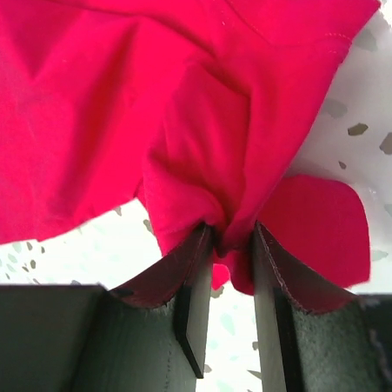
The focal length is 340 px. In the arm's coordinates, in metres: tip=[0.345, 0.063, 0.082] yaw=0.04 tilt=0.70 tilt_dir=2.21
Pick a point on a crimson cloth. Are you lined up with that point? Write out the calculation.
Crimson cloth: at (209, 166)
Going straight down, the gripper lands at: (230, 229)
Error right in the picture ~ -0.018 m
Error up in the picture ~ 0.023 m
Picture right, in the arm's axes = (cos(yaw), sin(yaw)) = (cos(0.04), sin(0.04)) = (0.999, 0.040)
Picture up, in the arm's axes = (-sin(yaw), cos(yaw)) = (-0.040, 0.999)
Move = error right * picture right + error up * picture up = -0.018 * (0.999, 0.040) + 0.023 * (-0.040, 0.999) = (-0.019, 0.022) m
Target = tip + move = (0.345, 0.063) + (-0.019, 0.022) = (0.326, 0.085) m
Distance to move = sqrt((-0.019)**2 + 0.022**2) = 0.029 m
Lined up (within 0.02 m)? 0.029 >= 0.02, so no
